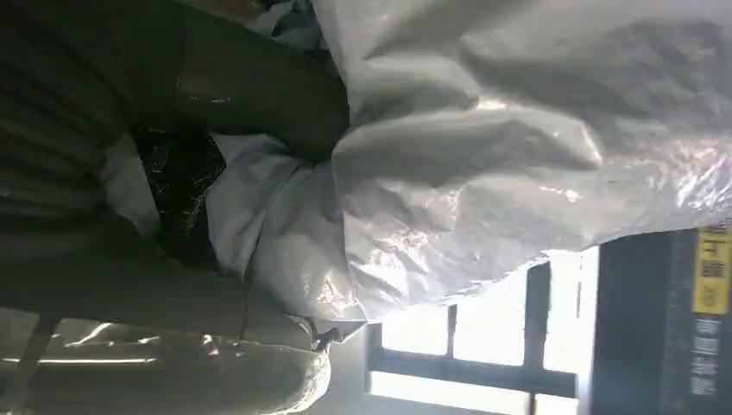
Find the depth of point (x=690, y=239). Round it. 27 cm.
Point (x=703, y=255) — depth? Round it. 26 cm.
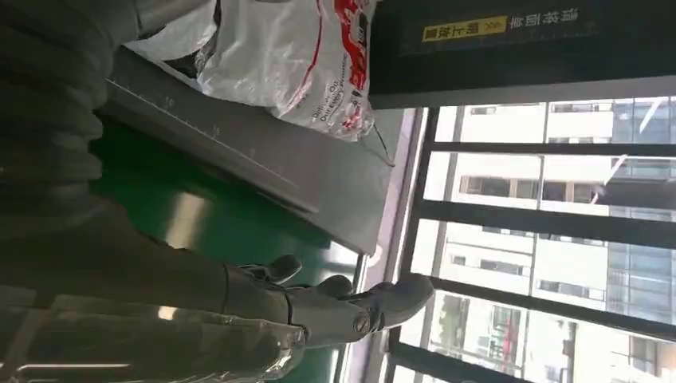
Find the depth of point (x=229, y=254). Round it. 38 cm.
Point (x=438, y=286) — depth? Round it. 226 cm.
